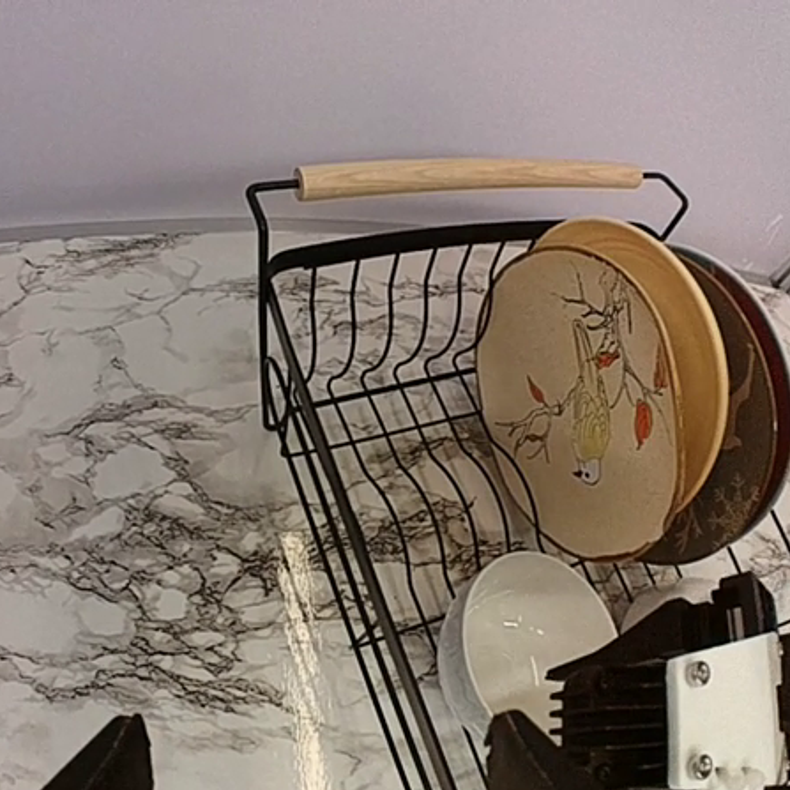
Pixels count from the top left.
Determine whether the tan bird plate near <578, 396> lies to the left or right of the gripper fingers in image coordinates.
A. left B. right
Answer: B. right
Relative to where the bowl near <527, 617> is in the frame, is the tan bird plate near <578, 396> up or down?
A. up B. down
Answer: A. up
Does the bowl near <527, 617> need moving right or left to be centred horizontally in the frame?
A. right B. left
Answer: B. left
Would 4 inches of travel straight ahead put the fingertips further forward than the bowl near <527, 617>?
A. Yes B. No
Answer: B. No
